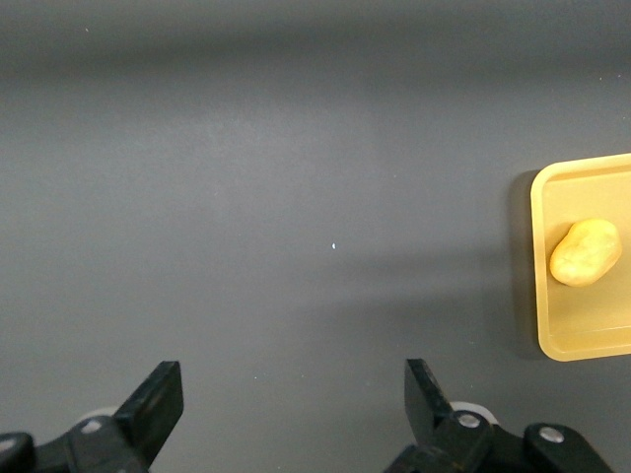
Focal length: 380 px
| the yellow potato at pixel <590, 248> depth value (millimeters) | 471 |
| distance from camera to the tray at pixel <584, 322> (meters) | 0.53 |
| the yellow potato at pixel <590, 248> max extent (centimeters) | 9 |
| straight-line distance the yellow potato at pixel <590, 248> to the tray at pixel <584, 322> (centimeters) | 12 |
